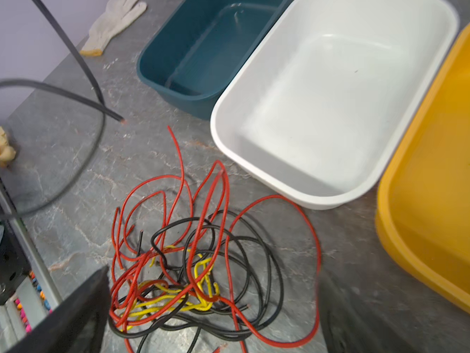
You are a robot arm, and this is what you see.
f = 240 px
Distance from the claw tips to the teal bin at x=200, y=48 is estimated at 38 centimetres.
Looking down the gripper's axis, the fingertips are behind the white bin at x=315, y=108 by 22 centimetres.
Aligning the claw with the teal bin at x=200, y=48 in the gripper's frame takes 2 centimetres left and 5 centimetres up.
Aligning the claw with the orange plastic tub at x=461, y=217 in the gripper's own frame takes 21 centimetres right and 5 centimetres down.
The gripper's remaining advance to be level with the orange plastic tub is 9 centimetres.
